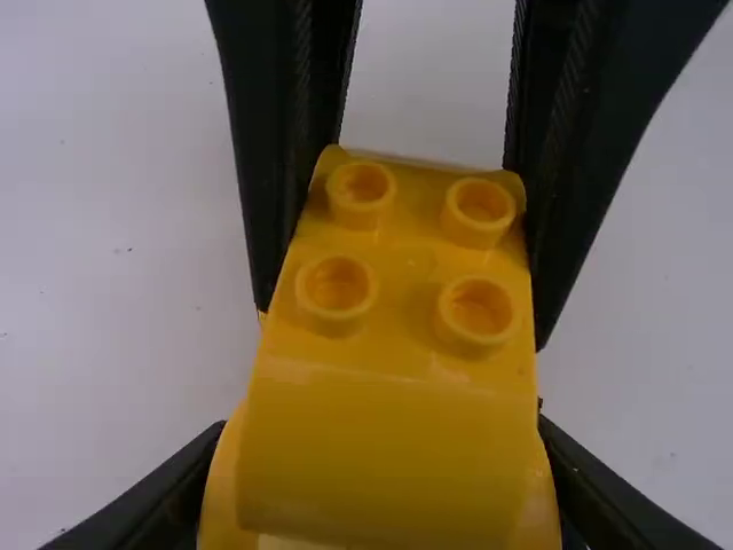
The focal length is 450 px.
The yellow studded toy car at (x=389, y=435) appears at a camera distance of 0.05 meters.
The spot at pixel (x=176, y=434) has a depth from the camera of 0.11 meters.
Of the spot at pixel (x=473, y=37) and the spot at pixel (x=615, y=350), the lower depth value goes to the spot at pixel (x=615, y=350).
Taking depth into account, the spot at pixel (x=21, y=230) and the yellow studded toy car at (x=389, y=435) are 0.15 meters apart.
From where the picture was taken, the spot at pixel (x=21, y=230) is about 0.14 meters away.
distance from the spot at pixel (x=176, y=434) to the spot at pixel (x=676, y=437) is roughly 0.12 meters
